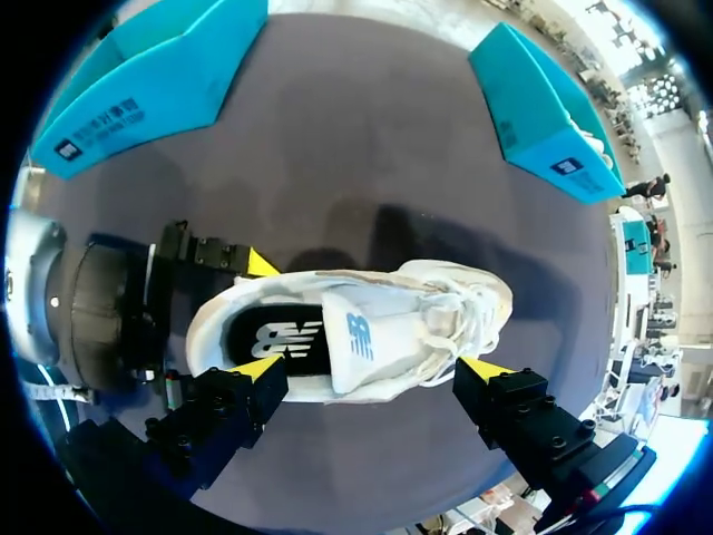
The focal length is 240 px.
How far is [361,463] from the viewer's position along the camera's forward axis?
22.0 centimetres

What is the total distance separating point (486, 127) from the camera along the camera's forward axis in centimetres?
29.7

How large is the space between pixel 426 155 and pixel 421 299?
201mm

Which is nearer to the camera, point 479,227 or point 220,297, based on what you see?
point 220,297

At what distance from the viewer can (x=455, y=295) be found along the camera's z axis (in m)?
0.15

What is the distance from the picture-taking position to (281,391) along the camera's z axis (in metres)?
0.10

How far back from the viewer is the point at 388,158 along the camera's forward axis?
0.797 feet

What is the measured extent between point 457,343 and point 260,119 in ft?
0.98

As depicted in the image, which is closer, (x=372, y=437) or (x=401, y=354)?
(x=401, y=354)

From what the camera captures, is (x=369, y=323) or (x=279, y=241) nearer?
(x=369, y=323)

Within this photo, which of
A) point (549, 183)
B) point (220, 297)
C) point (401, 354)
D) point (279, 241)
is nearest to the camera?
point (220, 297)

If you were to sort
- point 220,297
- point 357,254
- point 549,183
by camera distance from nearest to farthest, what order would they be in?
point 220,297 < point 357,254 < point 549,183

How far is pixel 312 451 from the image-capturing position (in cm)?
20.5

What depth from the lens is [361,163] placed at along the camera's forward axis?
0.23m

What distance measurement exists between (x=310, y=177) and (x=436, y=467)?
416 millimetres

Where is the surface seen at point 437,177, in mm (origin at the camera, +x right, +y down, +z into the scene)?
(79, -117, 260)

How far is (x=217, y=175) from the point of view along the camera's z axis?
19.0 cm

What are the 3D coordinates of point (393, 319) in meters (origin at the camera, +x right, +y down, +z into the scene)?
(0.013, 0.027, 0.139)

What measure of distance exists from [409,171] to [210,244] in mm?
217

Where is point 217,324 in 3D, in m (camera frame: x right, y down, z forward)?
(-0.094, 0.031, 0.118)

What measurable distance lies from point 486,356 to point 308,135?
0.35 m

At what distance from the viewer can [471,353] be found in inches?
6.14
